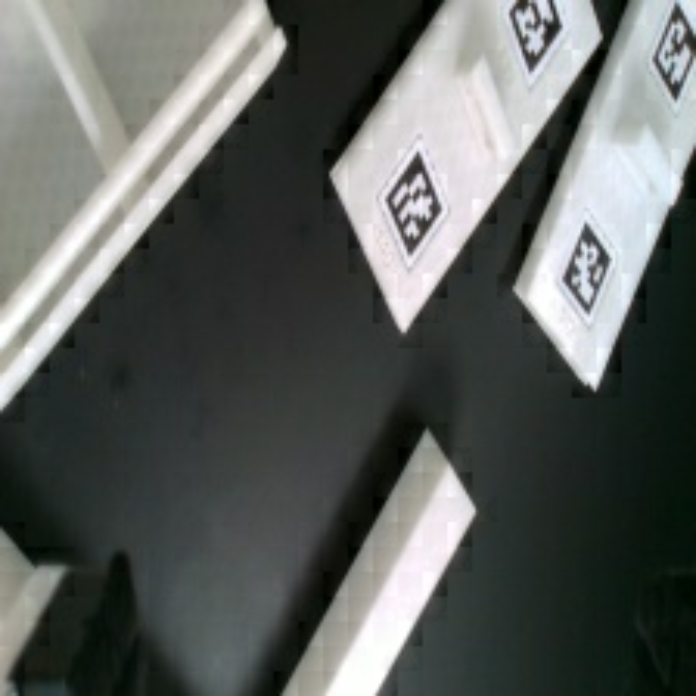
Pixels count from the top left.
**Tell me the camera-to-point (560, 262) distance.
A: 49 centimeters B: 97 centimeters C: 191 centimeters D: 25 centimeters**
D: 25 centimeters

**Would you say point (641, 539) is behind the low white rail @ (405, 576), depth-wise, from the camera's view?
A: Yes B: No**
A: Yes

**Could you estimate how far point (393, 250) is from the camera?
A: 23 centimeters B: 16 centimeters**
A: 23 centimeters

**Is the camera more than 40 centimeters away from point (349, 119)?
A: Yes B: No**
B: No

